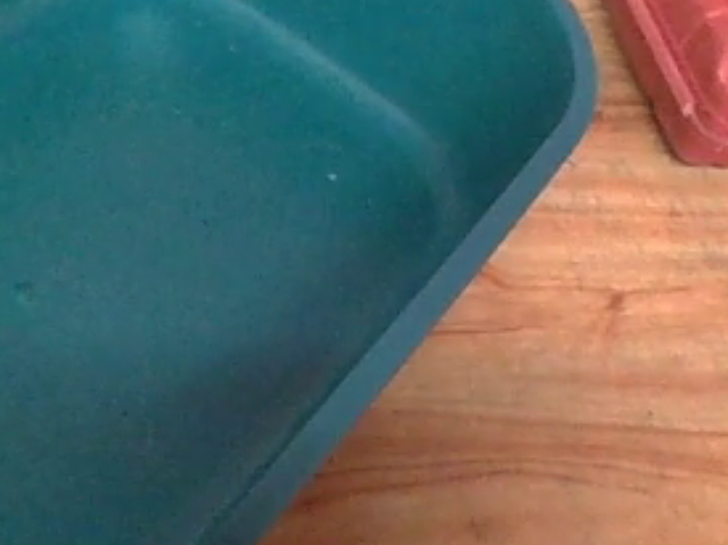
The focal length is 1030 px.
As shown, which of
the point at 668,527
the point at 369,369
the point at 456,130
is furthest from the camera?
the point at 456,130

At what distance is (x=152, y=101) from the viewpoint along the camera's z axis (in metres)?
0.275

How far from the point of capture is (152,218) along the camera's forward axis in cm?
25.4

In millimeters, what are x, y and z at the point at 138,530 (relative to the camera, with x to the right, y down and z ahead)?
(-45, 51, 210)

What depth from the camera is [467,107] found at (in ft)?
0.898

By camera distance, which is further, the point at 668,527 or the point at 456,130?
the point at 456,130

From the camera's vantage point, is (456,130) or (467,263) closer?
(467,263)

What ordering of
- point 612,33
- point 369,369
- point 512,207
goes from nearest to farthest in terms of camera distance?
point 369,369
point 512,207
point 612,33

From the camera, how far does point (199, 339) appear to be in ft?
0.780

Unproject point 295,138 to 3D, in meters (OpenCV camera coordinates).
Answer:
(-0.019, -0.036, 0.281)

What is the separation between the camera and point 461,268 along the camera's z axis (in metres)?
0.186

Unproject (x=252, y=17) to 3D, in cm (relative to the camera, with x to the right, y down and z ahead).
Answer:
(-3.2, -7.4, 29.7)

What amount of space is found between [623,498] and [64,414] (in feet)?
0.424

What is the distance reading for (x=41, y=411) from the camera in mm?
219

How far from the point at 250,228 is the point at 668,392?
0.381ft

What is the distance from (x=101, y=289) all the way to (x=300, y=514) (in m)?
0.069

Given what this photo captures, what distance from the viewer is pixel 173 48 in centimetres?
28.7

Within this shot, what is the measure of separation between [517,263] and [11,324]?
129 mm

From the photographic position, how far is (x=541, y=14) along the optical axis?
0.795 feet

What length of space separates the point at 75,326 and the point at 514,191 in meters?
0.102

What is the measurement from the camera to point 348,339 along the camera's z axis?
247 mm

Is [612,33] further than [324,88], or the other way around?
[612,33]

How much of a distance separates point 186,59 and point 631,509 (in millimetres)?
167
